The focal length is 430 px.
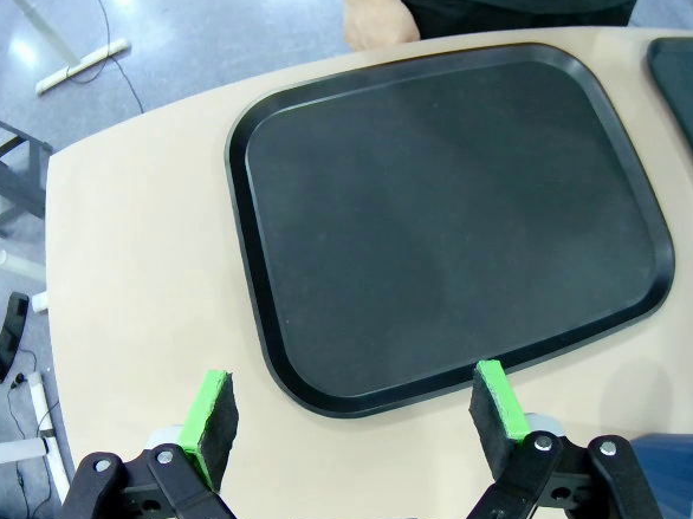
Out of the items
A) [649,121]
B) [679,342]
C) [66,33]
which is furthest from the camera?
[66,33]

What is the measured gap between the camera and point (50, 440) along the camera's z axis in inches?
42.32

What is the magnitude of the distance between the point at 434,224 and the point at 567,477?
9.59 inches

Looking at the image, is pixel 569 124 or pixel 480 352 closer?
pixel 480 352

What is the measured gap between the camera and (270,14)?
1.45 metres

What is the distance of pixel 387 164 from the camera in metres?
0.33

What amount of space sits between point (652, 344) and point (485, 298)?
0.521ft

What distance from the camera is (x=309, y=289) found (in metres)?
0.31

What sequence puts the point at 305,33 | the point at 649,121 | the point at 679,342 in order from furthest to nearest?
1. the point at 305,33
2. the point at 649,121
3. the point at 679,342

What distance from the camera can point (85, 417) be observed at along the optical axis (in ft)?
0.97

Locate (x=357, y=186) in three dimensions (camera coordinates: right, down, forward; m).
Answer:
(0.009, -0.056, 0.325)

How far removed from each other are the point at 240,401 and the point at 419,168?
0.731 ft

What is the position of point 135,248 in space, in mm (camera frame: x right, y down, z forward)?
(-176, -9, 328)

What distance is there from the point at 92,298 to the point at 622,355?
440 mm

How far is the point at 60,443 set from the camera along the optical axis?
109.7 centimetres

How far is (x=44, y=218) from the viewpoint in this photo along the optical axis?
1.30 metres

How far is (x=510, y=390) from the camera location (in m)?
0.12

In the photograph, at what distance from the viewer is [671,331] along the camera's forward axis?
0.29m

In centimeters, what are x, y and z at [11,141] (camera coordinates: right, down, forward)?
(-126.5, -44.2, 121.4)

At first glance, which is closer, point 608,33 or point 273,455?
point 273,455

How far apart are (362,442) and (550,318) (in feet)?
0.54

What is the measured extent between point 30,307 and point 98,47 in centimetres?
112.3
